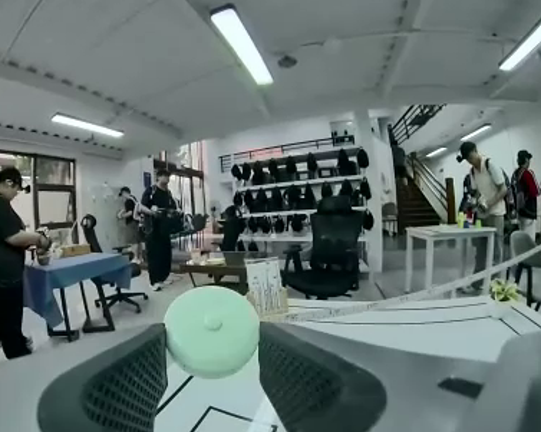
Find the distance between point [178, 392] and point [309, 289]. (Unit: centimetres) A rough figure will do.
Around 160 centimetres.
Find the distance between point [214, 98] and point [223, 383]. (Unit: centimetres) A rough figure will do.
Around 365 centimetres.
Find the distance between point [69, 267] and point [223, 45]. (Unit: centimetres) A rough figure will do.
Around 253 centimetres.
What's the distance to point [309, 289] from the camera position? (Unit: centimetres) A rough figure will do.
Around 175 centimetres.
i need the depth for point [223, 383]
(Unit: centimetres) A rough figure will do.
Around 28 centimetres.
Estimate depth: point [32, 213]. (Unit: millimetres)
Around 2495 millimetres.
